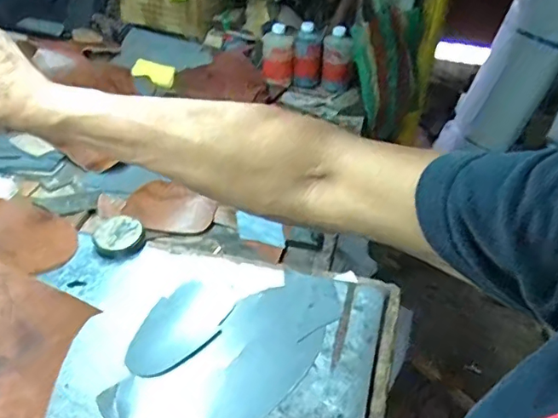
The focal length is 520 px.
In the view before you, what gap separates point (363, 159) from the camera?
354 mm

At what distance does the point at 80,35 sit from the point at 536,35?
1676 millimetres

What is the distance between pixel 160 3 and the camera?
1407mm

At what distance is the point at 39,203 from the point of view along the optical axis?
0.912 metres

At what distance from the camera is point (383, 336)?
0.713 m

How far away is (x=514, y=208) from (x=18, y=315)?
0.378 meters

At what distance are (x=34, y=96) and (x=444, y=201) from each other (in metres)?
0.322

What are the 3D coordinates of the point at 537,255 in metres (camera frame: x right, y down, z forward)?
(0.129, 0.023, 0.259)

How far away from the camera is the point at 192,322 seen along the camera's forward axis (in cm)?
73.5

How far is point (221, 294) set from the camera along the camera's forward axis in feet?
2.530

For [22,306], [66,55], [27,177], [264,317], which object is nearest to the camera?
[22,306]

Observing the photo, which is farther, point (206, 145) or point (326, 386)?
point (326, 386)

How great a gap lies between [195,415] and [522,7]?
6.145 feet

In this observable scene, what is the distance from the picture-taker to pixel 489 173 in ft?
0.918

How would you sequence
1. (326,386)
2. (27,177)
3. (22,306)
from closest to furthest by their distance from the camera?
1. (22,306)
2. (326,386)
3. (27,177)

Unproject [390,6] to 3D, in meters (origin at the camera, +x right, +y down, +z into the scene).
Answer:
(0.262, -0.476, 1.225)

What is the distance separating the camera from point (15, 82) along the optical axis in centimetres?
40.7

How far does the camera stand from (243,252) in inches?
33.42

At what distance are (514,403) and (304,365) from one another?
0.421 m

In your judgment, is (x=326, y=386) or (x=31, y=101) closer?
(x=31, y=101)

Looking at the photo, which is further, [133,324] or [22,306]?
[133,324]

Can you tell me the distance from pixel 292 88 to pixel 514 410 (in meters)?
1.136

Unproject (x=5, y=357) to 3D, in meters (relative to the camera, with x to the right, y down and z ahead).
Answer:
(-0.215, 0.117, 0.413)
